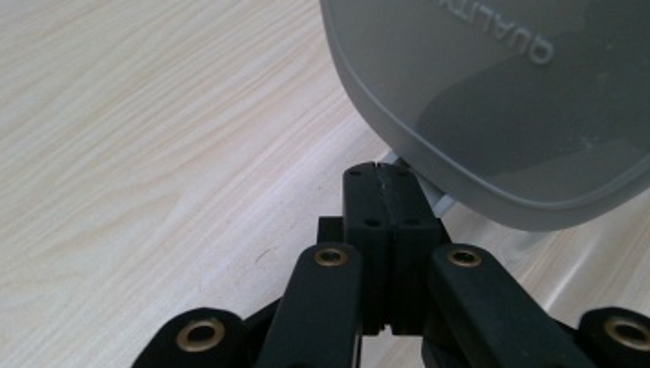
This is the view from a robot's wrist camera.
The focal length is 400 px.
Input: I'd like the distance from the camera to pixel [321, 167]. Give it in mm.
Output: Estimated at 220 mm.
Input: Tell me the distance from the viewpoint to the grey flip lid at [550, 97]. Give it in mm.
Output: About 55 mm.
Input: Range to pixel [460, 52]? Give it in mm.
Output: It's roughly 61 mm from the lens.
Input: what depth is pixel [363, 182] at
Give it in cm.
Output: It's roughly 10.7 cm from the lens.
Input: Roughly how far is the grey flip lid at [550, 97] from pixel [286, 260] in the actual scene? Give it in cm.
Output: Somewhere around 15.4 cm.
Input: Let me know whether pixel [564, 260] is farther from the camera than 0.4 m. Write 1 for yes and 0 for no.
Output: 0
